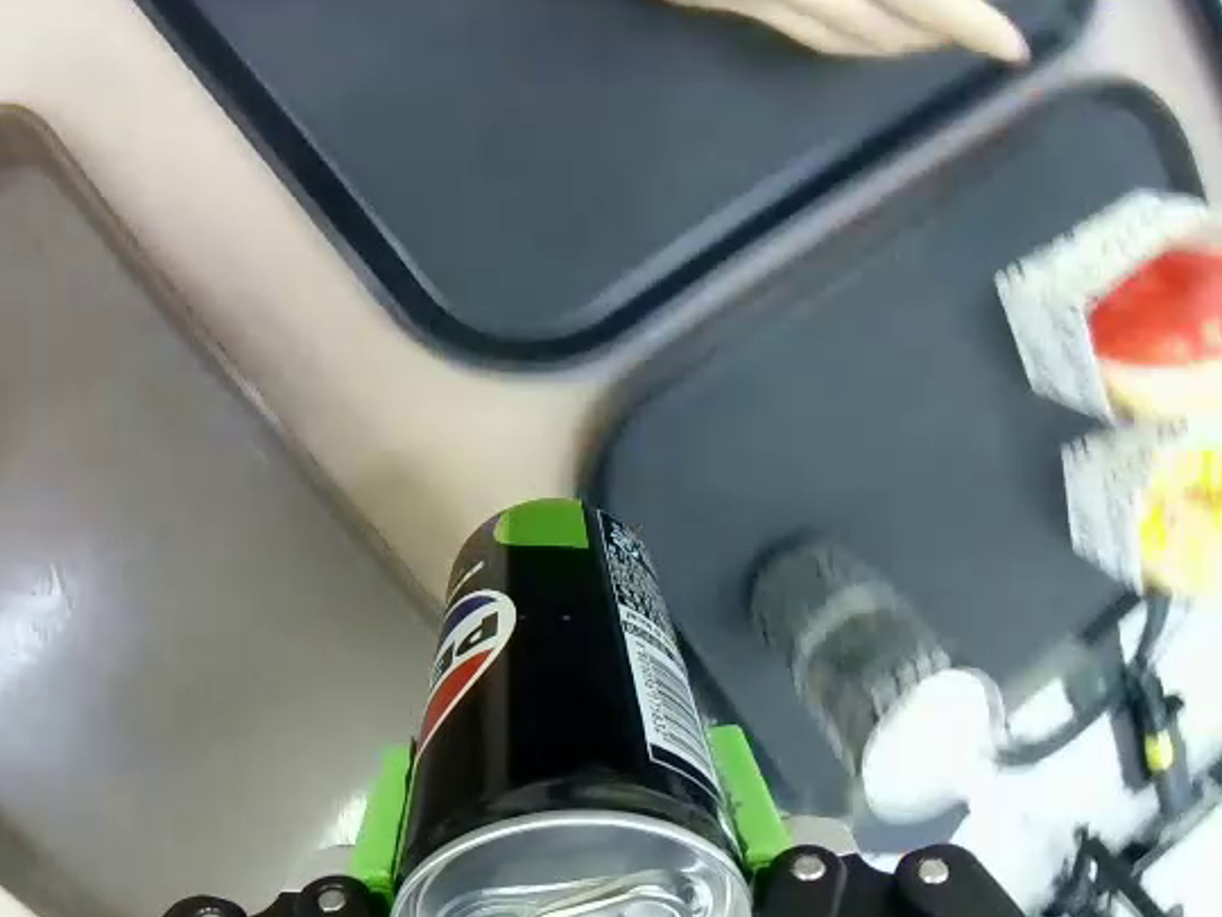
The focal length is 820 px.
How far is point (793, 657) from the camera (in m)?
0.275
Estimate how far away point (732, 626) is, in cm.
33.1
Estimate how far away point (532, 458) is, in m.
0.297
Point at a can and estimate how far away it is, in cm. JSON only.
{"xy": [573, 902], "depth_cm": 10.1}
